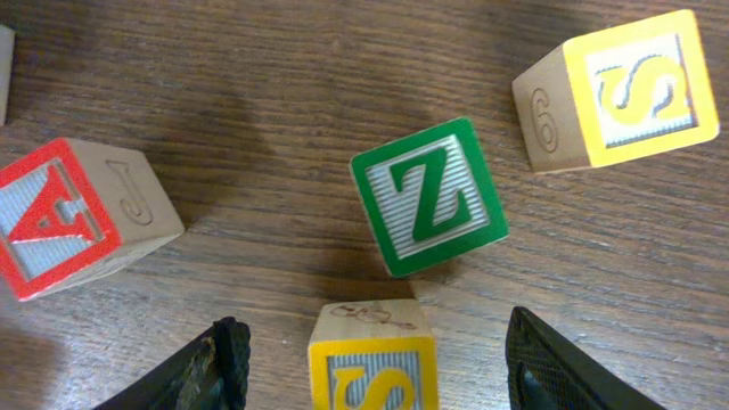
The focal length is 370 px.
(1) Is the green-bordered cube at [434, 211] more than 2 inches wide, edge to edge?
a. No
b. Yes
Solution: a.
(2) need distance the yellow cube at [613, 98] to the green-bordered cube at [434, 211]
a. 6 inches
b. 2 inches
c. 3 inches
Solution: b.
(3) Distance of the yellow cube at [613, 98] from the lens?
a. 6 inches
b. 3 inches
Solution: b.
